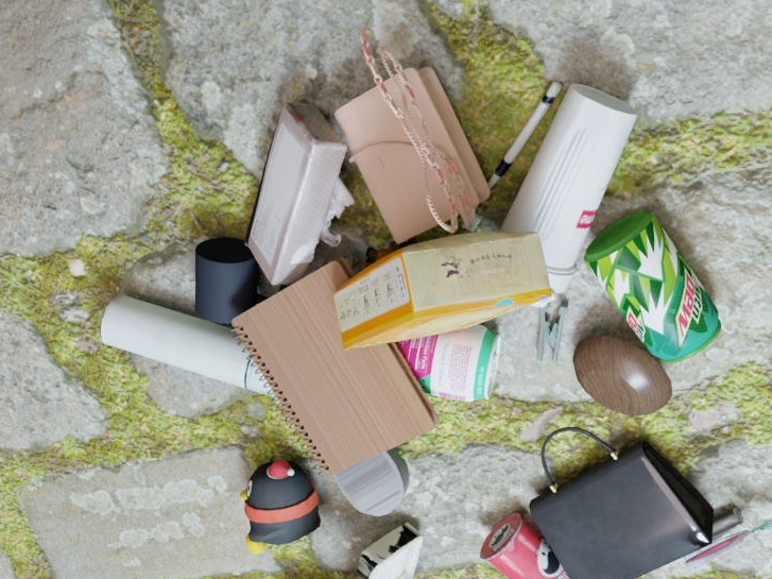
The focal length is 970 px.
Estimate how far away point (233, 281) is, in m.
1.101
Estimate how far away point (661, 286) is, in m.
0.963
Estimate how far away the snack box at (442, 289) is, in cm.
95.4
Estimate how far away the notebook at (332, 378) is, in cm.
108.0
